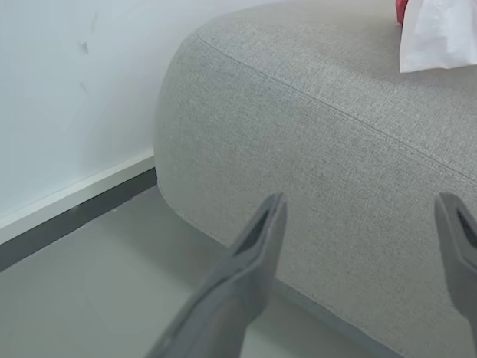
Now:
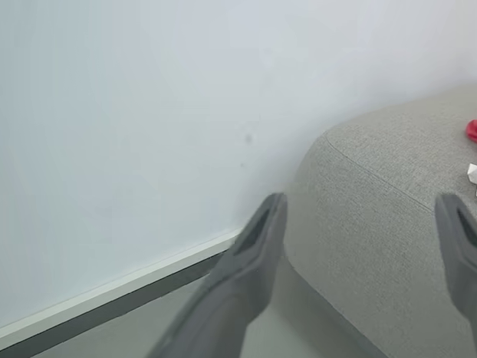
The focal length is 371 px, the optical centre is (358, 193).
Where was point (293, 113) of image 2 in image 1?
[148, 11]
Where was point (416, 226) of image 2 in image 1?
[335, 138]
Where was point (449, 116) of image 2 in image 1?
[357, 10]
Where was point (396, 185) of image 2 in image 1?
[303, 88]
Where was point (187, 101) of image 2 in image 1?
out of view
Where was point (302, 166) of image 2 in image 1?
[169, 77]
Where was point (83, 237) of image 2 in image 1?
out of view
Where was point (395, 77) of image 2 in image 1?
out of view
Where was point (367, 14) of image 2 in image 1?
out of view
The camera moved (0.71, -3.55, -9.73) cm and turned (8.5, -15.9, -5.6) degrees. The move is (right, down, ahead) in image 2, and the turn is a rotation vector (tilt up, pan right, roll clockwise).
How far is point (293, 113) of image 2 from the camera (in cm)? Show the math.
Match in image 1: (148, 11)
Lens distortion: too large to triangulate
Depth by eye ≈ 63.1 cm
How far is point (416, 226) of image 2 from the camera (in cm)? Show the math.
Match in image 1: (335, 138)
Lens distortion: small
With the camera's turn undone = (335, 138) rotated by (-8.5, 15.9, 5.6) degrees = (442, 196)
Parallax in y = 196 − 226 = -30 px
Pixels from centre = 196 − 193 = 3 px
Depth = (focal length × move down − pixels from centre × move ahead) ÷ parallax = (371 × (-3.55) − 3 × (-9.73)) ÷ (-30) = (-1317.05 − (-29.19)) ÷ (-30) = -1287.86 ÷ (-30) = 42.9 cm
